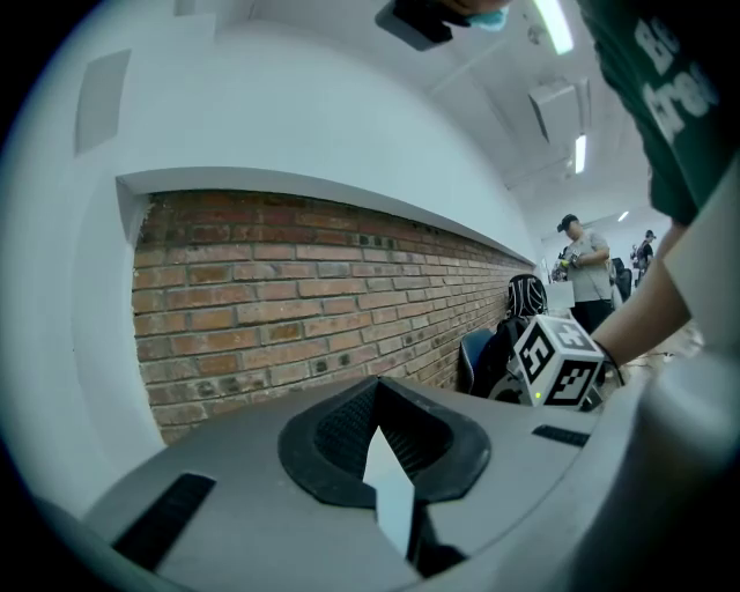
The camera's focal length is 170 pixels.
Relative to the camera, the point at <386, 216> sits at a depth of 73.6 cm.
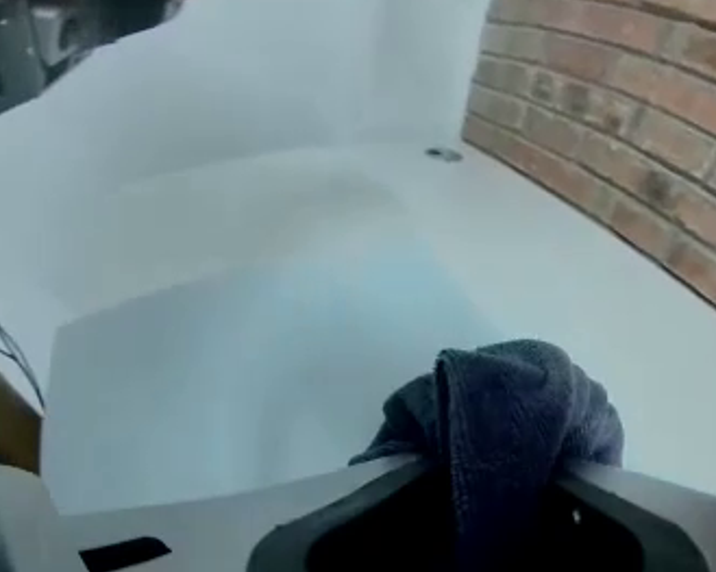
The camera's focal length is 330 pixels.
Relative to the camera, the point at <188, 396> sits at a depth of 22.0 cm.
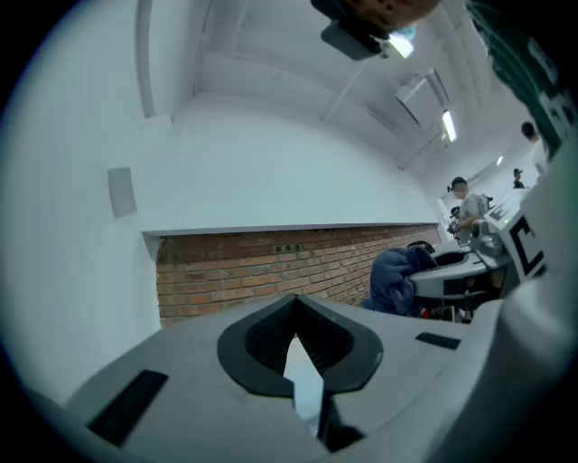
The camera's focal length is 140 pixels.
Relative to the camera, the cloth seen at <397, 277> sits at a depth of 13.0 cm.
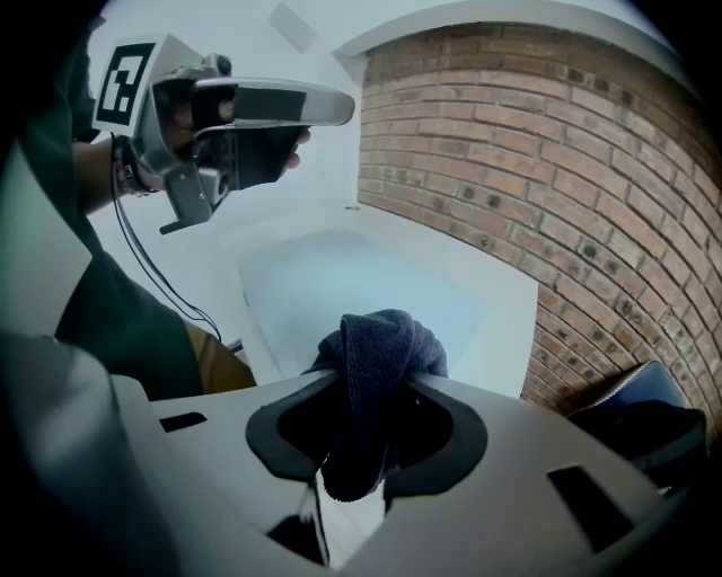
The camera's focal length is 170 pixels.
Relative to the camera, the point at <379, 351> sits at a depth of 8.9 cm.
